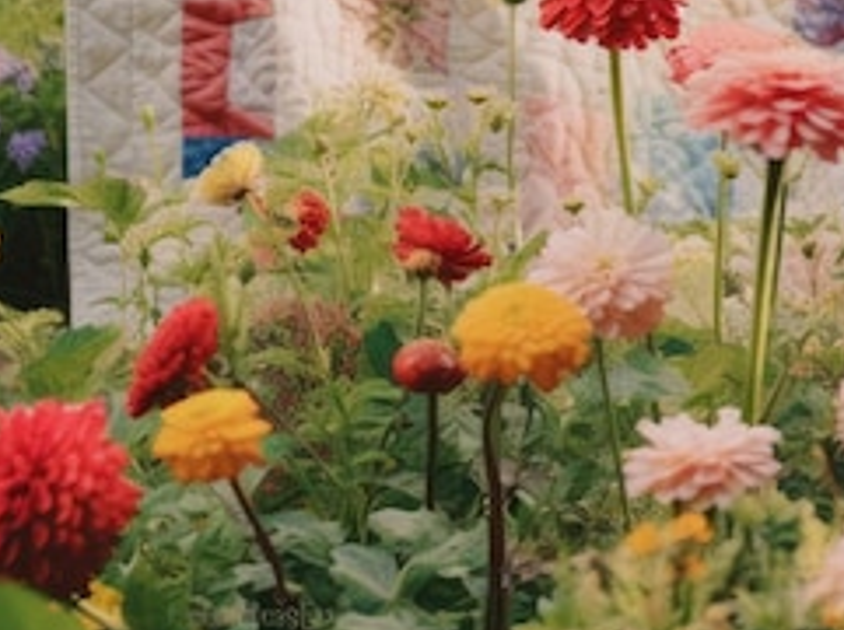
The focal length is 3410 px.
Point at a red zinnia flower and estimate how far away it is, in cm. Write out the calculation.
Pixel: (47, 498)
Endpoints: (22, 582), (75, 404)
Span in pixels = √((75 - 22)² + (582 - 404)²) = 186 px
Physical span ≈ 7.6 cm
Depth = focal length × physical span / span in pixels = 3410 × 7.6 / 186 = 139.3 cm
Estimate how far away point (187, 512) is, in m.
1.76
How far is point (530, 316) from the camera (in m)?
1.46
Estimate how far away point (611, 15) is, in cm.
173.2
